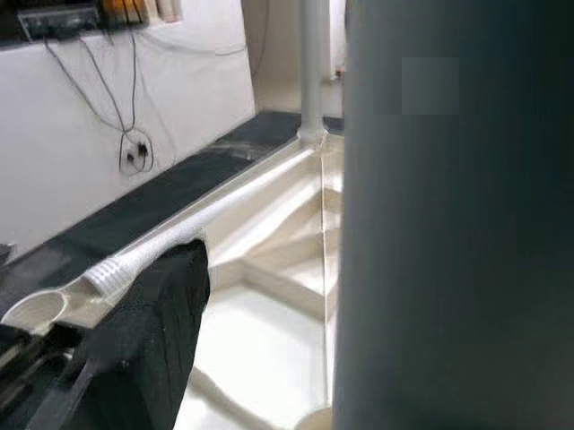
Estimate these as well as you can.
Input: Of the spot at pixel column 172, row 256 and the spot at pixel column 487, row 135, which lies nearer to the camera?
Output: the spot at pixel column 487, row 135
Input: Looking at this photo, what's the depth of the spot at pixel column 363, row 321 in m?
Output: 0.049 m
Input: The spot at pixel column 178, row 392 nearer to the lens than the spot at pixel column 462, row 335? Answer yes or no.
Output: no
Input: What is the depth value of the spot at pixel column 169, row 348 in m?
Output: 0.071 m
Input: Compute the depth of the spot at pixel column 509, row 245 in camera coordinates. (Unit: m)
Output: 0.040 m
